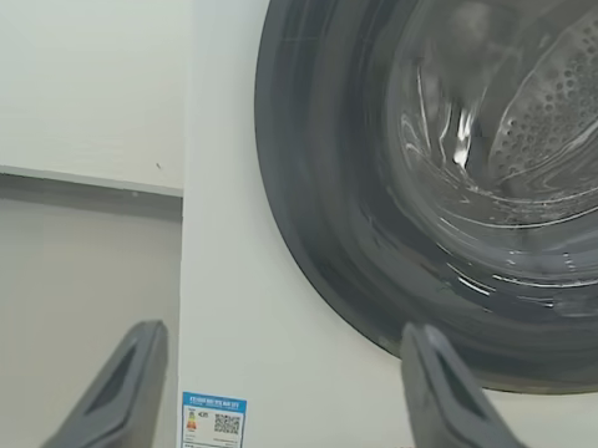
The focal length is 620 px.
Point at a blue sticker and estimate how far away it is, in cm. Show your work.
Position in the image: (213, 413)
Edges: (179, 428), (243, 436)
Size in the image = sqrt((243 - 179)^2 + (436 - 428)^2) = 64 px
True size: about 6.4 cm
Depth = focal length * true size / size in the image = 620 * 6.4 / 64 = 62.0 cm
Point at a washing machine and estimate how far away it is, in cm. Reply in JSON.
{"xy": [589, 40], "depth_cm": 46.9}
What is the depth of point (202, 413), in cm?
61.5
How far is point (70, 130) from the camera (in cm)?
115.3
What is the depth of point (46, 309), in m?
0.92
